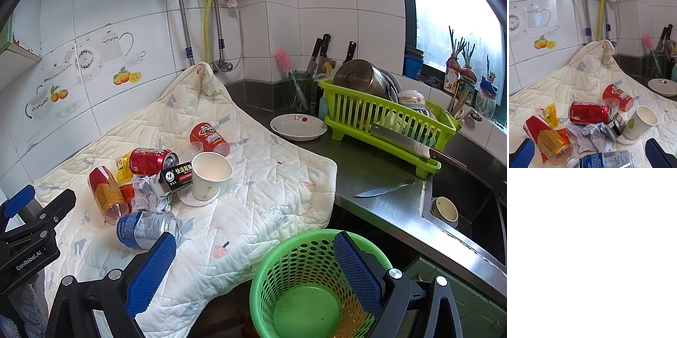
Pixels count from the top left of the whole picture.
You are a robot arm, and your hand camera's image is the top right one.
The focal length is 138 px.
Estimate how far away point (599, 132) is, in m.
0.332
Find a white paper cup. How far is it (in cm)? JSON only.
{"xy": [640, 125], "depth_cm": 32.3}
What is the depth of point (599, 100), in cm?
58.3
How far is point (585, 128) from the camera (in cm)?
34.2
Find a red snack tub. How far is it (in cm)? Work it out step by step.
Location: (619, 97)
Opposite edges: (604, 89), (631, 106)
Span in pixels = √((631 − 604)² + (106 − 89)²) = 32 px
Actual span ≈ 12.0 cm
Distance = focal length × actual span / span in pixels = 138 × 12.0 / 32 = 51.8 cm
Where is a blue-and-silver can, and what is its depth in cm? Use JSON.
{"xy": [606, 166], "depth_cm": 25.3}
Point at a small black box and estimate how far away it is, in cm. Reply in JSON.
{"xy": [616, 127], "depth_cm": 31.8}
